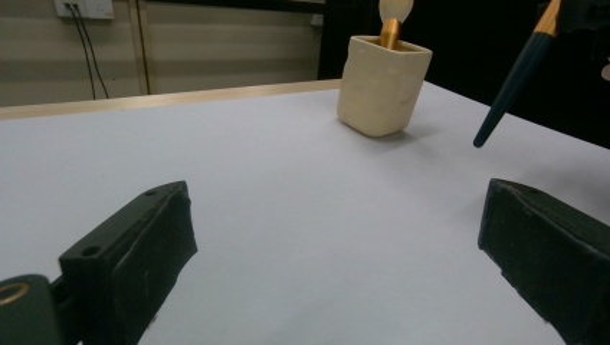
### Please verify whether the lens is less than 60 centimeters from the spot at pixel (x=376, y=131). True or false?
True

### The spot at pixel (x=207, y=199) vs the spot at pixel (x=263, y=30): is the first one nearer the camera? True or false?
True

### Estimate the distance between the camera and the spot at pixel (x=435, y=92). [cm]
Approx. 62.0 centimeters

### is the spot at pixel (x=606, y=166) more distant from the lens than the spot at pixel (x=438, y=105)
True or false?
False

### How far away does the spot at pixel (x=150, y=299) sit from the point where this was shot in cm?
Approx. 6.8 centimeters

